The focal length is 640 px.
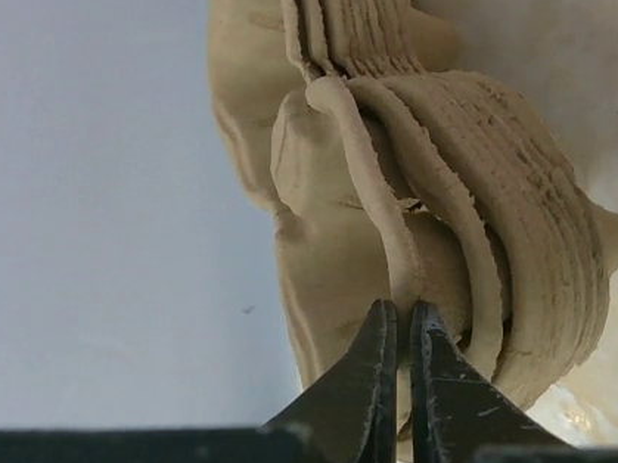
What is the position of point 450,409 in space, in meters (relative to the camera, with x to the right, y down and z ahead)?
(0.019, 0.024, 0.083)

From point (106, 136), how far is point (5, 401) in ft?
0.550

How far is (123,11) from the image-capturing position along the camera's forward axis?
36.2 cm

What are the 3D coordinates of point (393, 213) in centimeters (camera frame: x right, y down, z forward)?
(2.0, -0.4, 14.5)

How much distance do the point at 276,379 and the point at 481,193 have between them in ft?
1.368

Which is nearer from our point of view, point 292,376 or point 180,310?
point 180,310

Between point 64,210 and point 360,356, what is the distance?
0.313 meters

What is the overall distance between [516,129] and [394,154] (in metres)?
0.043

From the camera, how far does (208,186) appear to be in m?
0.436

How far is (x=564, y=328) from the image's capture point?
0.158 m

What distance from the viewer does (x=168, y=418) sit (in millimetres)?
493

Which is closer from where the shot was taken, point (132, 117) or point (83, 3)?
point (83, 3)

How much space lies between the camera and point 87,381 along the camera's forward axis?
43.5 cm

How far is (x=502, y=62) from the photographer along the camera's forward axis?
0.854 feet

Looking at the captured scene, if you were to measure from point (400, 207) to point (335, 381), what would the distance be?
0.203 ft

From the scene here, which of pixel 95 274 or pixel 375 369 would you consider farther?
pixel 95 274

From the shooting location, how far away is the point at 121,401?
1.504ft

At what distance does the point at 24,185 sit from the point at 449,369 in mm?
319

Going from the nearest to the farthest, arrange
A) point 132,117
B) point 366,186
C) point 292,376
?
point 366,186, point 132,117, point 292,376

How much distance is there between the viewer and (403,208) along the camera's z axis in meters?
0.155

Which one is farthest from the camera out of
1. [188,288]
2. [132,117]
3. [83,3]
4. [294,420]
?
[188,288]

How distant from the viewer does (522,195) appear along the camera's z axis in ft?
0.531

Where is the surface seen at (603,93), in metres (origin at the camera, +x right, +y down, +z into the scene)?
(0.112, -0.053, 0.229)
